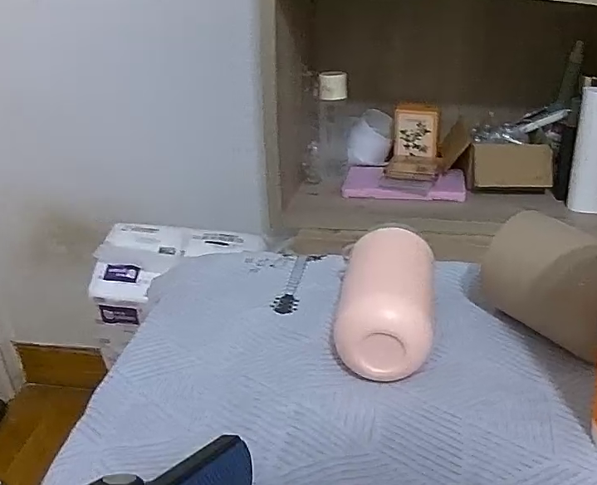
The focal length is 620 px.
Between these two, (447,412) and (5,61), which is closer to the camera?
(447,412)

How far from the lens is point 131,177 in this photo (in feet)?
4.15

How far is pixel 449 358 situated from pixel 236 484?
28.5 cm

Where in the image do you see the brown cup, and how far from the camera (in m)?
(548, 287), 0.364 m

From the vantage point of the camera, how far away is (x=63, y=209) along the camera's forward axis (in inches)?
52.16

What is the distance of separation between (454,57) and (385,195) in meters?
0.28

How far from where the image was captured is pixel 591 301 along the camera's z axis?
339 mm

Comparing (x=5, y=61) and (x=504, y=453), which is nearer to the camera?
(x=504, y=453)

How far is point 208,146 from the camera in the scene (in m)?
1.20

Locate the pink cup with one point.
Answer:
(386, 304)

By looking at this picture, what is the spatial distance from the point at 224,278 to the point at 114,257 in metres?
0.57

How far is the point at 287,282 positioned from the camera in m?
0.50

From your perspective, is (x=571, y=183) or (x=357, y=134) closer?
(x=571, y=183)

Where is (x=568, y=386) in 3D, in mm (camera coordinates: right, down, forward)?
(165, 89, 350)

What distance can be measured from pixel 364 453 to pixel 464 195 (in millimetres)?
597

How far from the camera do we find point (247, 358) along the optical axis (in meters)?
0.41

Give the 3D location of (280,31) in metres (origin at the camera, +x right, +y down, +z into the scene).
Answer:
(-0.032, -0.267, 0.758)

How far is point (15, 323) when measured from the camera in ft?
4.91

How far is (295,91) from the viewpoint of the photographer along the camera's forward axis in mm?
847
